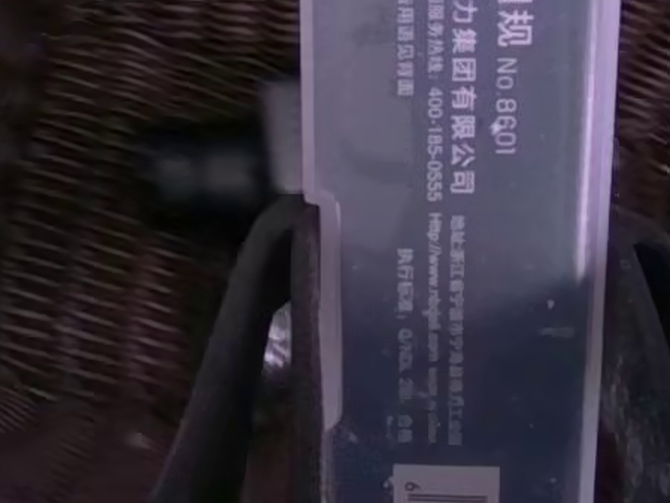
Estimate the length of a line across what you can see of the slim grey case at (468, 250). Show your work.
True size ≈ 4.0 cm
Endpoints: (320, 250), (603, 250)
Apparent size = 603 − 320 = 283 px
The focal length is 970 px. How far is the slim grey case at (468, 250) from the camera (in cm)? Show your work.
Distance = focal length × true size / apparent size = 970 × 4.0 / 283 = 13.7 cm
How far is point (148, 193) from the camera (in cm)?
28.3
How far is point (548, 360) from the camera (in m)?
0.141
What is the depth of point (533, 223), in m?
0.136
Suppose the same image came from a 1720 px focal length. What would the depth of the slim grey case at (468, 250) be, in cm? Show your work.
Distance = focal length × true size / apparent size = 1720 × 4.0 / 283 = 24.3 cm
